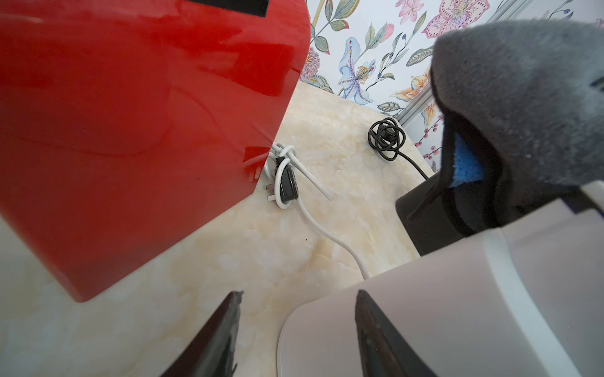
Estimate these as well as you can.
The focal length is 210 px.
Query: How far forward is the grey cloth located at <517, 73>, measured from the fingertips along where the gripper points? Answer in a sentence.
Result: Depth-wise, along the approach, the grey cloth located at <517, 73> lies in front of the fingers by 4.0 centimeters.
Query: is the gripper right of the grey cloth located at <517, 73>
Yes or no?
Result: No
